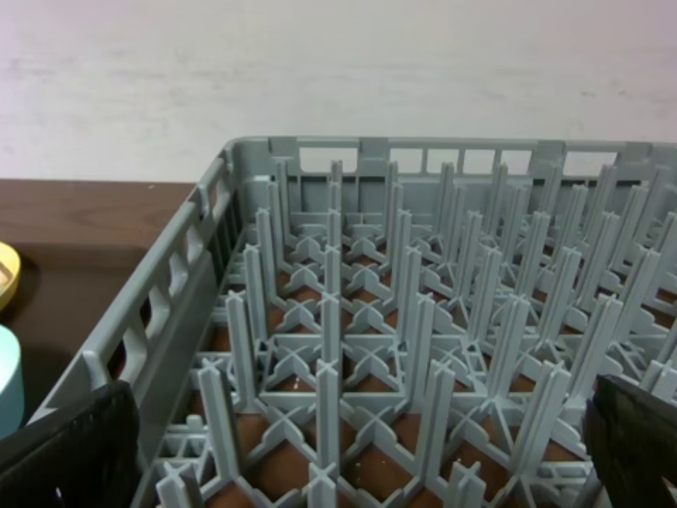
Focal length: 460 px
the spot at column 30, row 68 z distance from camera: 55.4 centimetres
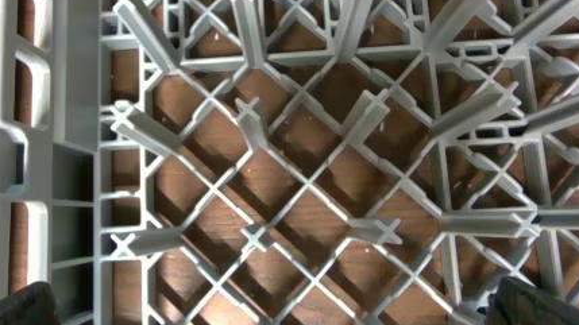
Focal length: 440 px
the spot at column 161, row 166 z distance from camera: 26.1 centimetres
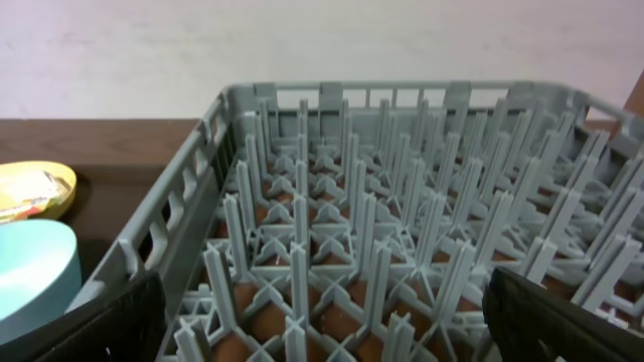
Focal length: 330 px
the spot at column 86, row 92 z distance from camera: 57.9 centimetres
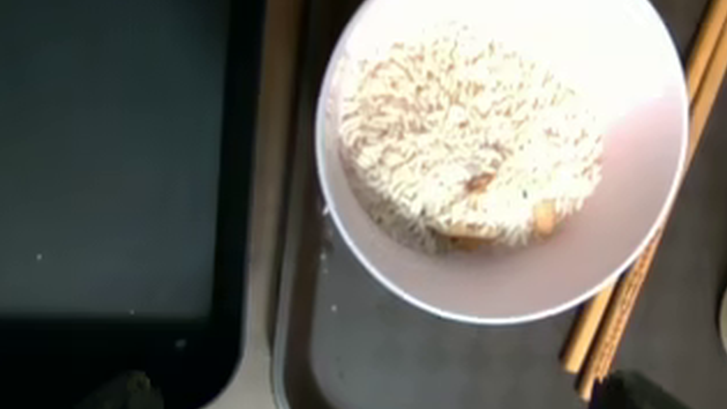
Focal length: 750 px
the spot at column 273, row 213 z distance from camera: 26.5 centimetres
